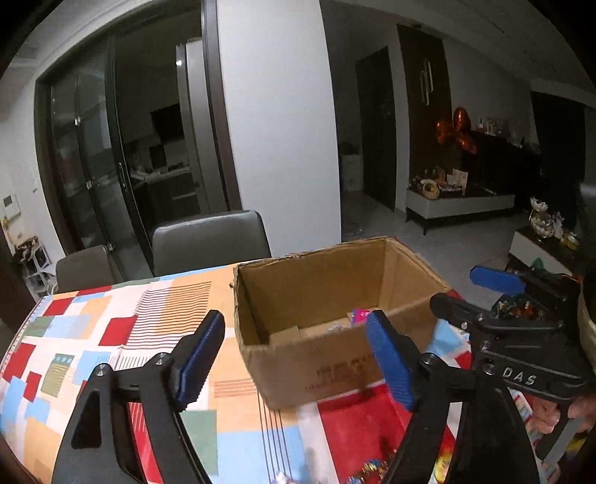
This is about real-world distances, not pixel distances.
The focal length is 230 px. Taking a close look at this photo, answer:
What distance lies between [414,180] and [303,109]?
159.1cm

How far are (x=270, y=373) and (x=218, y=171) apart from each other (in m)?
1.284

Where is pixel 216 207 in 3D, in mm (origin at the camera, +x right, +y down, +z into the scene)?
(-523, -304, 1445)

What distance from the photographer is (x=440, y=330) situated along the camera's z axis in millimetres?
331

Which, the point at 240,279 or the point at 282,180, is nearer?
the point at 240,279

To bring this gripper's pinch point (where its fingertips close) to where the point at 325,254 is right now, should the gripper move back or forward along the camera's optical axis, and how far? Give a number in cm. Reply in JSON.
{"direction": "forward", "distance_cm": 18.8}

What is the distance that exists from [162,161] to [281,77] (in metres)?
2.829

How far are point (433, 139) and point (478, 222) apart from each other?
1.228 m

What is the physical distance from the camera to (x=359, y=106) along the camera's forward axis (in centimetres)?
280.6

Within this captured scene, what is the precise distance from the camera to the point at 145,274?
4.967 feet

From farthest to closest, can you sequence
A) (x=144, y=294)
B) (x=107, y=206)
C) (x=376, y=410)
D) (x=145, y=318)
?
(x=107, y=206) → (x=144, y=294) → (x=145, y=318) → (x=376, y=410)

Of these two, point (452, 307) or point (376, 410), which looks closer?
point (452, 307)

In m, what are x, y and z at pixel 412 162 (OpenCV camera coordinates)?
(1.250, -0.969, 2.083)

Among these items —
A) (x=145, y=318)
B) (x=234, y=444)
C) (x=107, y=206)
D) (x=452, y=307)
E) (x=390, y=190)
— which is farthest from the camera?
(x=390, y=190)

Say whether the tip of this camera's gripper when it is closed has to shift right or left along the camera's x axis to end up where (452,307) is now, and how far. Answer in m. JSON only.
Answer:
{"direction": "right", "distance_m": 0.105}

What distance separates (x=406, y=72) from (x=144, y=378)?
2.670m

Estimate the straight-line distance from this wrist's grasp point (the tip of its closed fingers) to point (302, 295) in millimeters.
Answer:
216

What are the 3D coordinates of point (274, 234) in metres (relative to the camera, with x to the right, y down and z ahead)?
(-0.132, -0.117, 1.423)

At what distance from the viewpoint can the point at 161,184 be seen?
284.9cm

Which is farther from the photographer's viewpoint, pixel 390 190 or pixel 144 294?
pixel 390 190

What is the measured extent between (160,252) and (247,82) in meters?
0.973

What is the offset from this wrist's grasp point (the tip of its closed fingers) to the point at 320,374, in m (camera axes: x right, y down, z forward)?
(0.027, 0.095, 0.089)

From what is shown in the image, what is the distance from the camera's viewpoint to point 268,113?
106.1 centimetres

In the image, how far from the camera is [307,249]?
1516 mm

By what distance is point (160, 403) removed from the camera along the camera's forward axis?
5.7cm

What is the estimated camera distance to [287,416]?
0.249 meters

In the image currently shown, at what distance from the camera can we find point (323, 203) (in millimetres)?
1375
